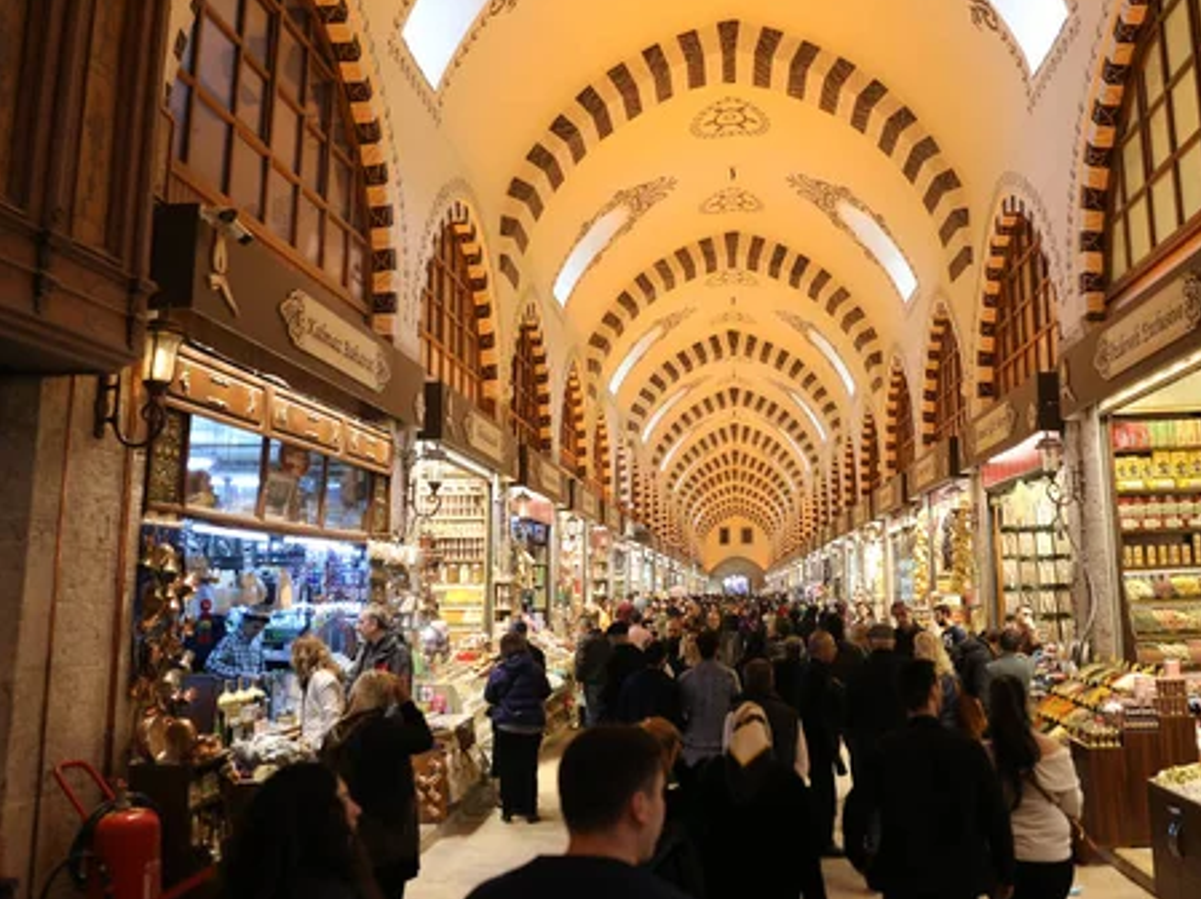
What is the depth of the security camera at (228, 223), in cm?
473.8
